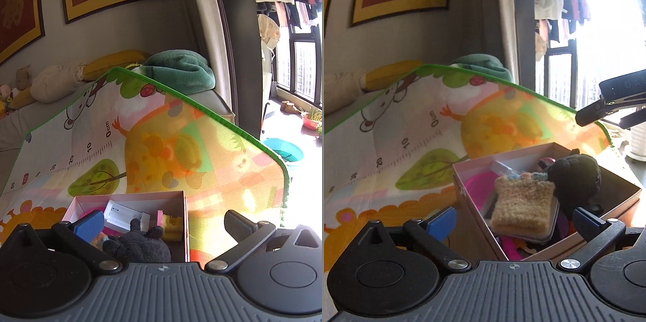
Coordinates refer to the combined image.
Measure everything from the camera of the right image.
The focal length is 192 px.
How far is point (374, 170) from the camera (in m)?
0.430
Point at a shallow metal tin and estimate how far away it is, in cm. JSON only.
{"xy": [550, 230], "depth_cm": 18.8}
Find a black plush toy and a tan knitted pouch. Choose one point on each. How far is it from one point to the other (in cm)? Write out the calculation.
Black plush toy: at (577, 175), depth ≈ 22.4 cm
Tan knitted pouch: at (523, 203), depth ≈ 20.9 cm
Gap across the image ≈ 7.3 cm
Depth gap = 22.4 - 20.9 = 1.5 cm
Straight-line distance = √(gap across the image² + depth gap²) = √(7.3² + 1.5²) = 7.5 cm
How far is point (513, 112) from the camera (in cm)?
45.9
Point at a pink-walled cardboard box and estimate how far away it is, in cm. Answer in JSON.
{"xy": [472, 173], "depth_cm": 29.9}
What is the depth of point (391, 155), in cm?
45.2
